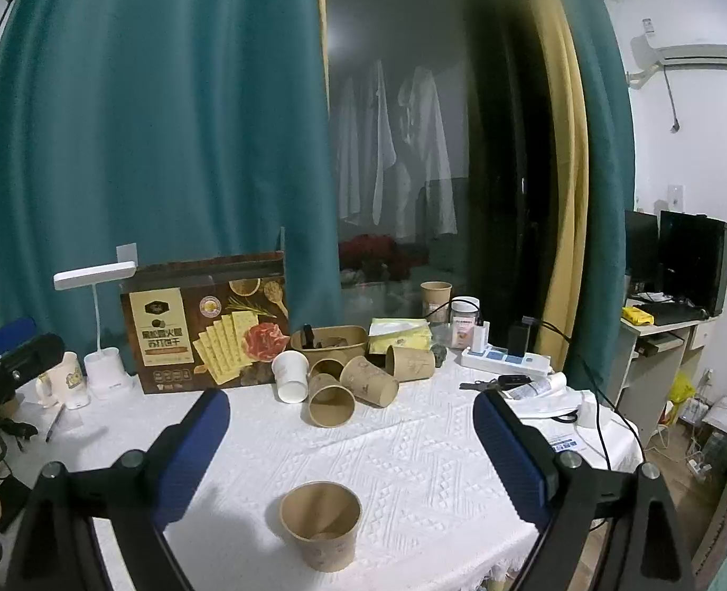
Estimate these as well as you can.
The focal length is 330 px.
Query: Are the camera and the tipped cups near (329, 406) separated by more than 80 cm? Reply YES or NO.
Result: NO
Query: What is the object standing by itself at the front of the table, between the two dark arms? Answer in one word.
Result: Cup
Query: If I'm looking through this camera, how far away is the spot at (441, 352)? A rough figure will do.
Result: About 68 cm
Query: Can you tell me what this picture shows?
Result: Two dark robotic arms reach in over a table with a white cloth that holds paper cups, a large food box, a white lamp and a power strip, with teal curtains and a dark window behind it and a desk with a monitor to the right.
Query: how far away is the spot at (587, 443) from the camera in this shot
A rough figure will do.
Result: About 37 cm
